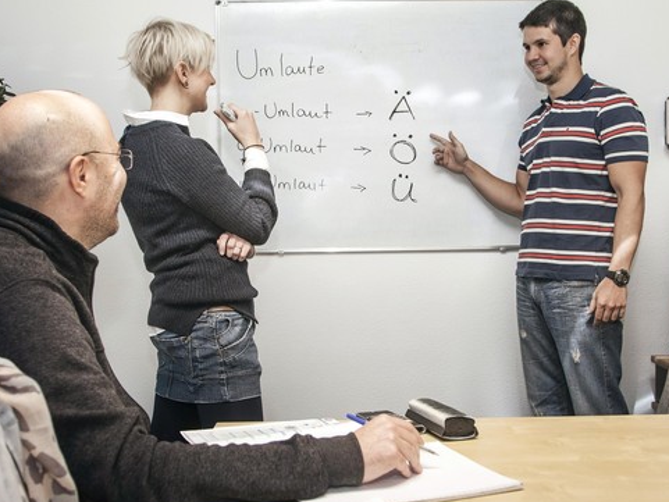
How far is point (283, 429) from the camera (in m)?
1.49
